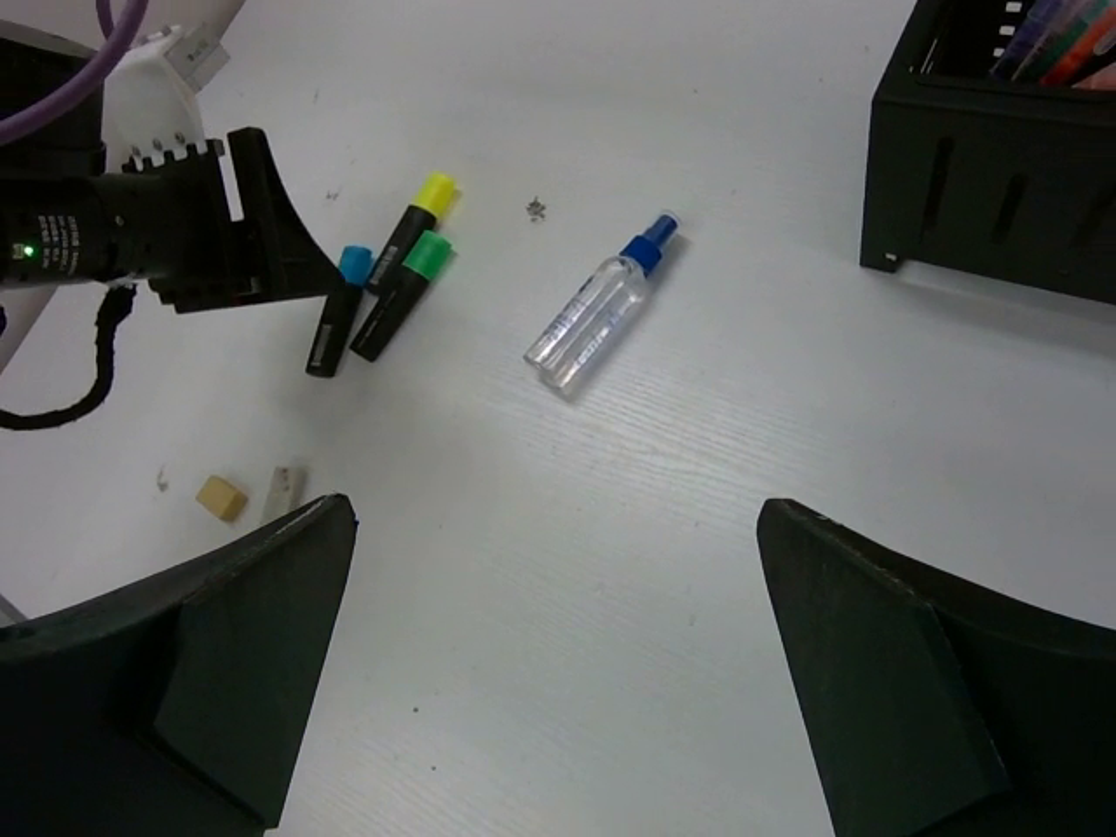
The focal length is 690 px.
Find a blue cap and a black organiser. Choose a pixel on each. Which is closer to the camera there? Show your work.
Blue cap: pixel (646, 251), depth ≈ 42.5 cm
Black organiser: pixel (989, 173), depth ≈ 29.0 cm
Compare the depths: 29.0 < 42.5
Closer to the camera: black organiser
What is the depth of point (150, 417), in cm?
56.6
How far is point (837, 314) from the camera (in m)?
0.391
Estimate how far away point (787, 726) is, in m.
0.327
